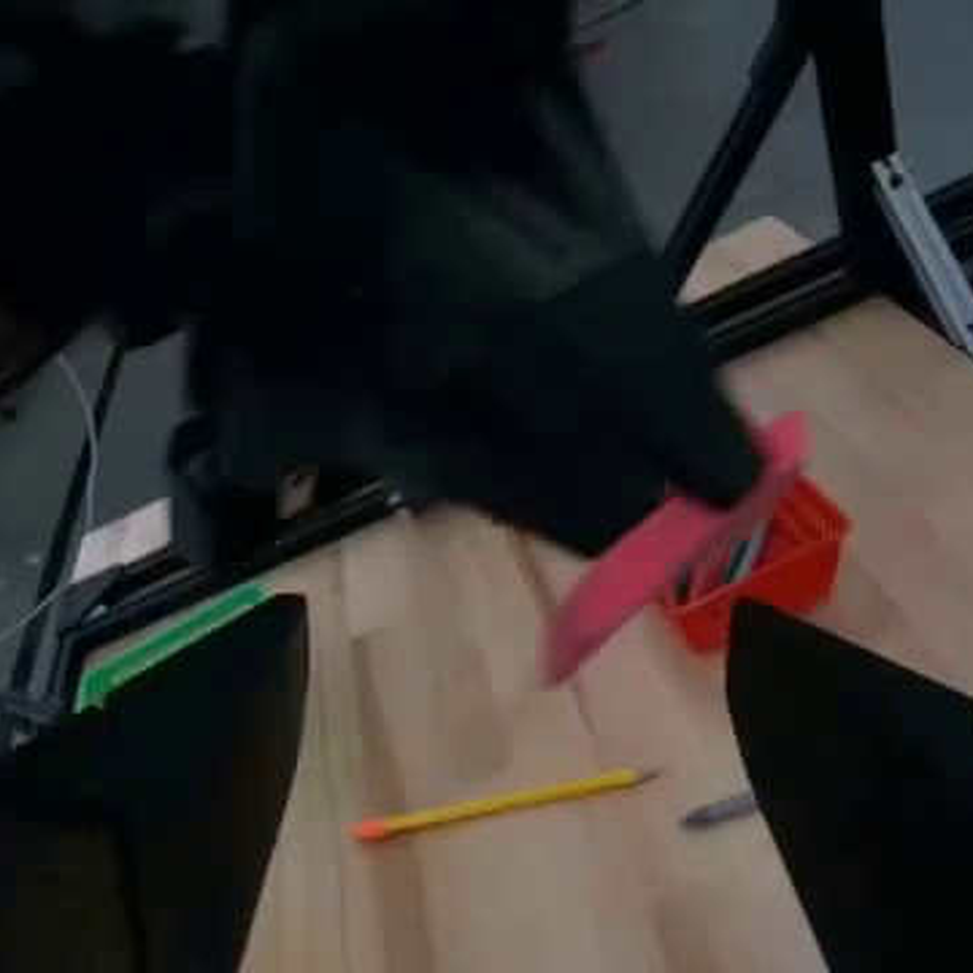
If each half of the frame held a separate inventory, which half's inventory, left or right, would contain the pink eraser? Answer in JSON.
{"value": "right"}
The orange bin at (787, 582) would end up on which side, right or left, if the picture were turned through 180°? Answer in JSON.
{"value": "left"}
